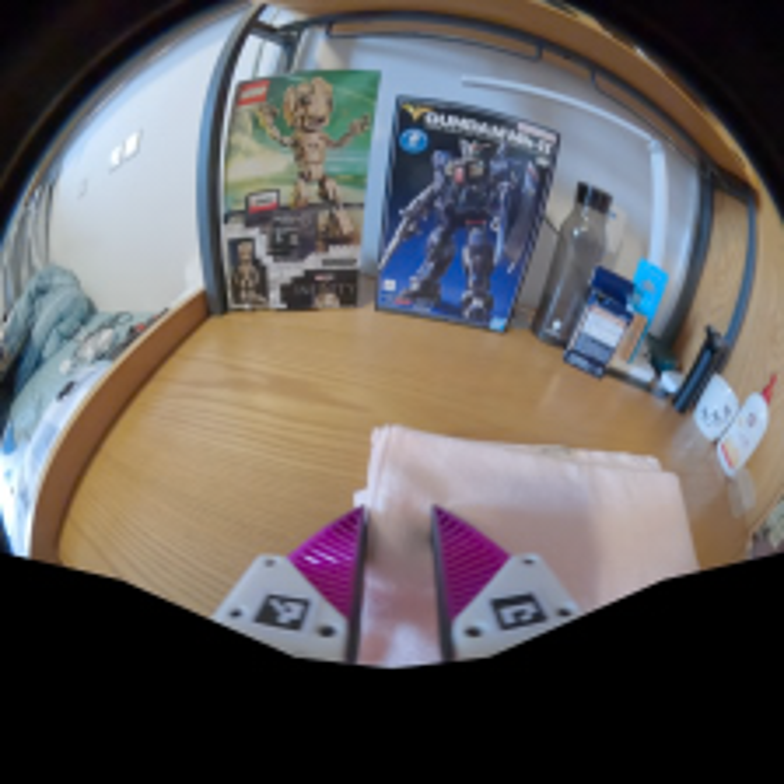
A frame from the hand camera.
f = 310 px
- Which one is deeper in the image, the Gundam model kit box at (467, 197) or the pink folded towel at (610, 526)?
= Gundam model kit box
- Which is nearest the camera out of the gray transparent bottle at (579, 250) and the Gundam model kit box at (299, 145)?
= Gundam model kit box
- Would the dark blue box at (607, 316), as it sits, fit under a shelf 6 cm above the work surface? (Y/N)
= N
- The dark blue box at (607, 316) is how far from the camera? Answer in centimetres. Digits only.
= 31.8
